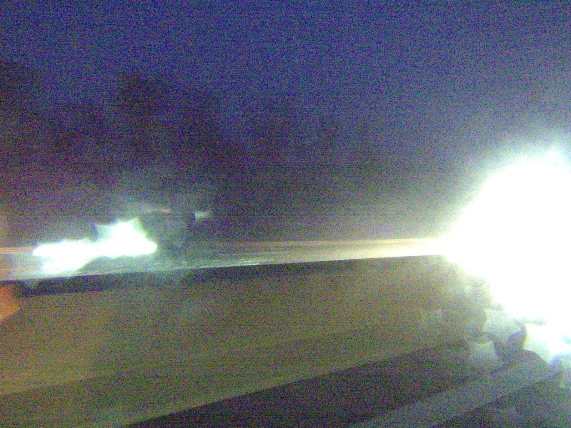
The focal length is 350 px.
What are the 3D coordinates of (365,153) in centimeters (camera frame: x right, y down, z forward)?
(1550, -1125, 6810)

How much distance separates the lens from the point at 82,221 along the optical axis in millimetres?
39314

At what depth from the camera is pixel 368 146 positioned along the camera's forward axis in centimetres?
6812

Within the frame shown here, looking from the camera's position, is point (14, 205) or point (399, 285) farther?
point (14, 205)

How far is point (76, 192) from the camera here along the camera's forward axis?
3709 centimetres

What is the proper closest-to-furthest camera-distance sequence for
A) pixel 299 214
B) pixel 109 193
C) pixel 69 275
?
pixel 69 275 → pixel 299 214 → pixel 109 193

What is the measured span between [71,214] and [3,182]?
30.8 meters

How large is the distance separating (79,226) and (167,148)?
18.2 metres

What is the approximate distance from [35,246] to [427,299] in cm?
1939

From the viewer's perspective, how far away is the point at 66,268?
4239mm

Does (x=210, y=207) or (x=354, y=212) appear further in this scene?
(x=354, y=212)

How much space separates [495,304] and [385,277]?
7.24ft

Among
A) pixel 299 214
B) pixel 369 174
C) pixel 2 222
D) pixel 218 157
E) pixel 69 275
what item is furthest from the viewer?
pixel 369 174

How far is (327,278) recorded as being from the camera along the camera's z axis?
12.4 ft

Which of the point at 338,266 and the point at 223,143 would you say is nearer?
the point at 338,266

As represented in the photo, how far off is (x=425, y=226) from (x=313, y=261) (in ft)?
123

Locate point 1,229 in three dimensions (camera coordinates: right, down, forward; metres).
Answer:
(-9.83, 0.53, 12.27)

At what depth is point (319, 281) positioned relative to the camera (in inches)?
145

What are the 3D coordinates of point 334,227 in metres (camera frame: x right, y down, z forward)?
(8.64, 2.26, 61.05)

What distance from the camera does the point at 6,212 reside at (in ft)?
40.8

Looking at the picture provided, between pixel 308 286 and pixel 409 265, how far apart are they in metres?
1.56

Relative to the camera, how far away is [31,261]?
1744 cm

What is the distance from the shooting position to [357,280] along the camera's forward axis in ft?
13.0
